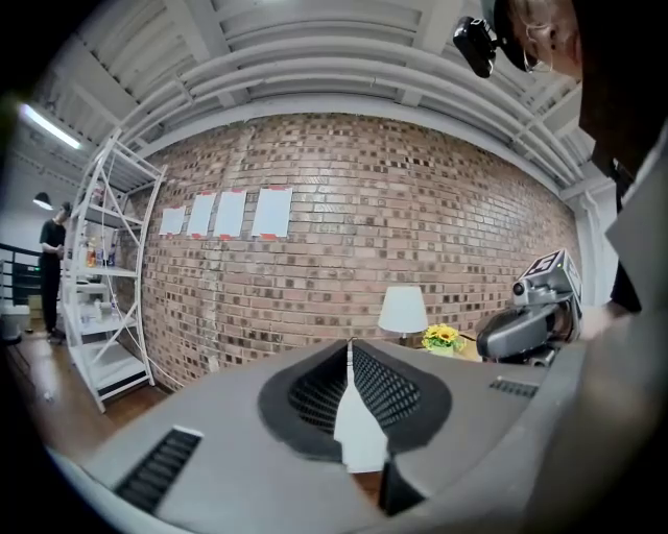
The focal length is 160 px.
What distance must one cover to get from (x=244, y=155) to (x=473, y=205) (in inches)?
63.78

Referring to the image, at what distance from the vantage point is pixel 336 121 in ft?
3.00

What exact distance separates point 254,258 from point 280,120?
1.06 metres

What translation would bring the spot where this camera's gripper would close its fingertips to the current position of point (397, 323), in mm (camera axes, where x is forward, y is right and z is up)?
(442, 194, -180)

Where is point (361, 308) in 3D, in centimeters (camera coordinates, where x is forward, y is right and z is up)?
(78.7, 9.5, -23.9)

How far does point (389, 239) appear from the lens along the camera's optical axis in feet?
2.72

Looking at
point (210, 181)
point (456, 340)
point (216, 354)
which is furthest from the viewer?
point (210, 181)

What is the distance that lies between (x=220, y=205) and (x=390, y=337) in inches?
50.51

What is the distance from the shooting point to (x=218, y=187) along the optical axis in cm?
83.8

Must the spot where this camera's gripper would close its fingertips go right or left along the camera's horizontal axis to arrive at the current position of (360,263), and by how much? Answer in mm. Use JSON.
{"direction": "right", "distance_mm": 82}

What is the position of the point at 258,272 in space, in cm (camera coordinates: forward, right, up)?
(79.0, -45.9, -5.9)

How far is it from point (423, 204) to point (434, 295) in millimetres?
537

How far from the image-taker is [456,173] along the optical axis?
89.5 centimetres

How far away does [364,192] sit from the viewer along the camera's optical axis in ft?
2.80

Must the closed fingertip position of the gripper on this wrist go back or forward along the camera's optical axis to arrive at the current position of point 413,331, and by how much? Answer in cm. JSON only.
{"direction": "forward", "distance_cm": 41.9}

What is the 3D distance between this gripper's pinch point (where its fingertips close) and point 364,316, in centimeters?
71.9

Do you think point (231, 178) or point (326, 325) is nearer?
point (326, 325)

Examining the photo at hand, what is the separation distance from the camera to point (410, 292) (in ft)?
1.91

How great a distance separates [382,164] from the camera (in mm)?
880

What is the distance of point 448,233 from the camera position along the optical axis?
843 mm

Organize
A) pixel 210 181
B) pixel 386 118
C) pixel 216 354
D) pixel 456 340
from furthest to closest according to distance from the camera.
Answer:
pixel 386 118 > pixel 210 181 > pixel 216 354 > pixel 456 340

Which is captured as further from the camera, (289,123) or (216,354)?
(289,123)

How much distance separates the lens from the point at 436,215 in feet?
2.80

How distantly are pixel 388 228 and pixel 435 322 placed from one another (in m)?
0.60

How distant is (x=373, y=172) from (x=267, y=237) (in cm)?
72.3

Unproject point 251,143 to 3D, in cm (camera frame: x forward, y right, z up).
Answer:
(88.0, -66.5, 85.6)
